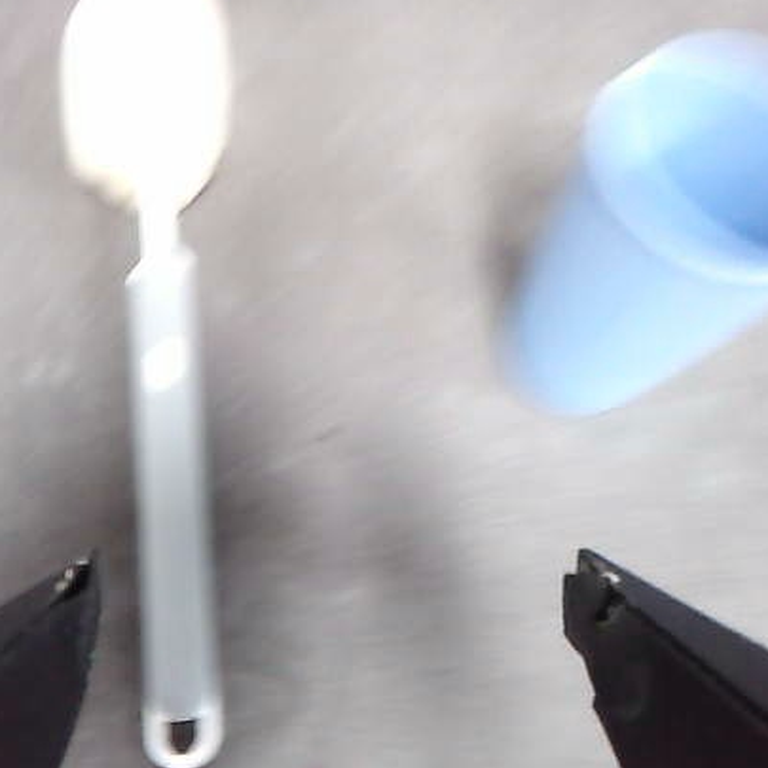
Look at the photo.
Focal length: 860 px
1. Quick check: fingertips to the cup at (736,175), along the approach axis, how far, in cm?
around 17.4 centimeters
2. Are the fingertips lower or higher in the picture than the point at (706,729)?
higher
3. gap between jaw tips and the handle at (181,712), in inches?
around 5.5 inches
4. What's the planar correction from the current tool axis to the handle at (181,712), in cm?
left by 4.5 centimeters, down by 9.8 centimeters
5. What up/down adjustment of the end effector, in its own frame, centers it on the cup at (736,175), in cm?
up by 4.5 centimeters
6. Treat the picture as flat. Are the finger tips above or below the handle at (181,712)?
above
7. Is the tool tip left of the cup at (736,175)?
yep
